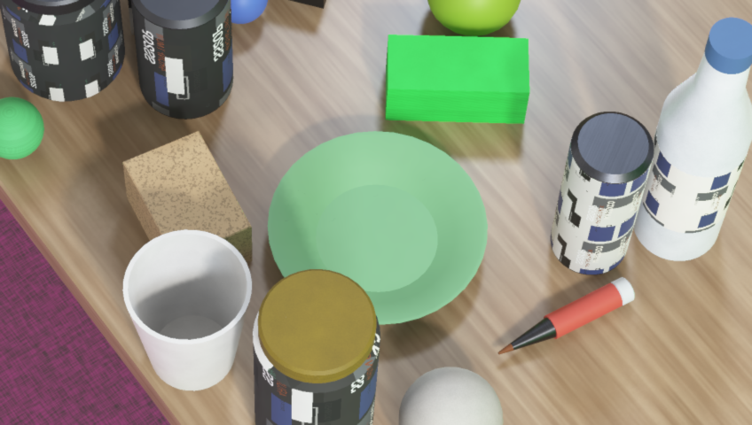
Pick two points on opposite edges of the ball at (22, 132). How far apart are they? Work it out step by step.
True size ≈ 4.0 cm
Edges: (22, 99), (22, 158)
Apparent size = 158 − 99 = 59 px
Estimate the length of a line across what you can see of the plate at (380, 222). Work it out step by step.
True size ≈ 14.7 cm
Edges: (285, 174), (476, 270)
Apparent size = √((476 − 285)² + (270 − 174)²) = 214 px
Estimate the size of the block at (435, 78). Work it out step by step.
True size ≈ 9.9 cm
Edges: (385, 77), (529, 81)
Apparent size = √((529 − 385)² + (81 − 77)²) = 144 px
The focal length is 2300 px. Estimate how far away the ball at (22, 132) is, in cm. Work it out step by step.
Distance = focal length × true size / apparent size = 2300 × 4.0 / 59 = 155.9 cm
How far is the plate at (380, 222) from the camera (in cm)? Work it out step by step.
Distance = focal length × true size / apparent size = 2300 × 14.7 / 214 = 158.0 cm
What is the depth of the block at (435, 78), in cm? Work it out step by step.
Distance = focal length × true size / apparent size = 2300 × 9.9 / 144 = 158.1 cm
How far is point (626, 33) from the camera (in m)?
1.65
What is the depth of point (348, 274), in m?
1.54
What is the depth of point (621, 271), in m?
1.56
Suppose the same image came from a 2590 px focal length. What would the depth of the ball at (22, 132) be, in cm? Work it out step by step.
Distance = focal length × true size / apparent size = 2590 × 4.0 / 59 = 175.6 cm
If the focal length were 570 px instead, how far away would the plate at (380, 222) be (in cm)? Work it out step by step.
Distance = focal length × true size / apparent size = 570 × 14.7 / 214 = 39.2 cm
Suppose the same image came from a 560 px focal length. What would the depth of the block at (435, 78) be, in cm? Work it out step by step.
Distance = focal length × true size / apparent size = 560 × 9.9 / 144 = 38.5 cm
